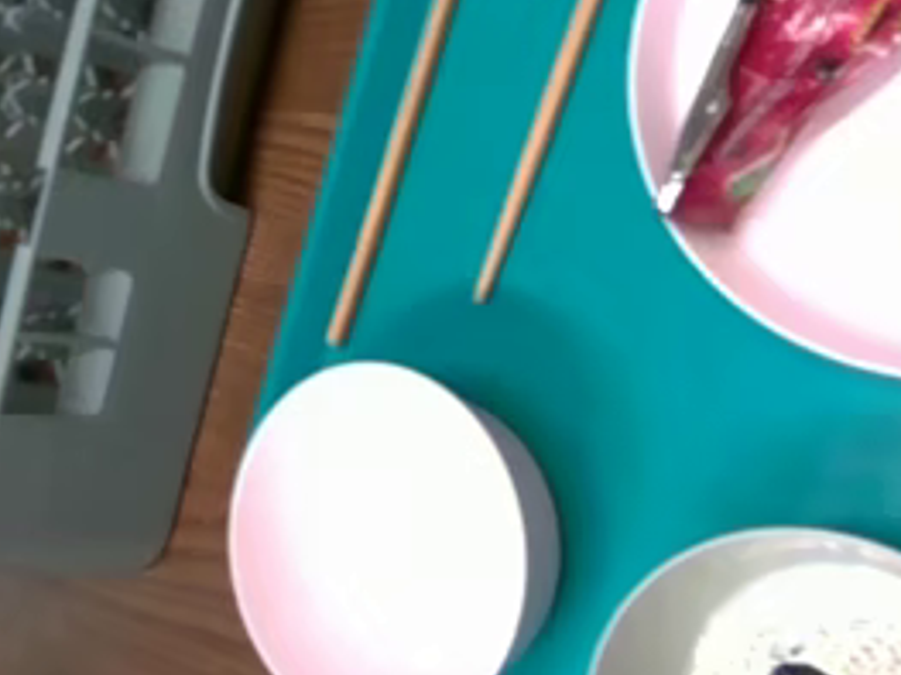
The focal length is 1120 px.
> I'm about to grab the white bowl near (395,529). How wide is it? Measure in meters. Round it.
0.12
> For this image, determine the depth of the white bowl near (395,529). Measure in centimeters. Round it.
38
